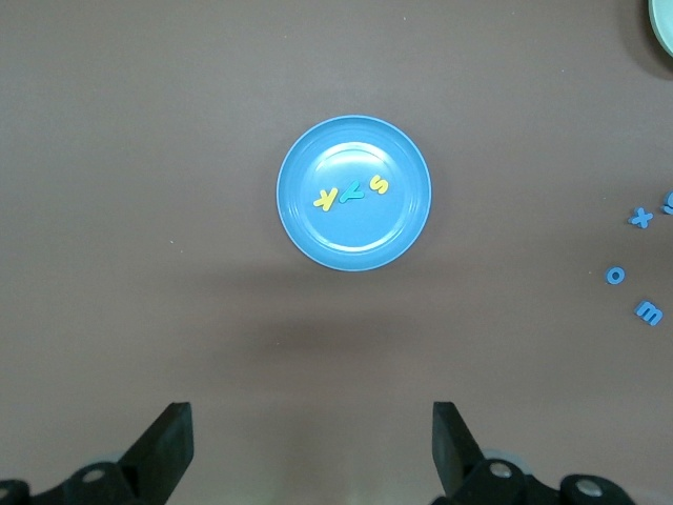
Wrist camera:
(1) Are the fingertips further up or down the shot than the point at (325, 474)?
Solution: up
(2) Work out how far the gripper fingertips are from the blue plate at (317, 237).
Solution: approximately 0.387 m
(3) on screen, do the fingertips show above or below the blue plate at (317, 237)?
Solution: below
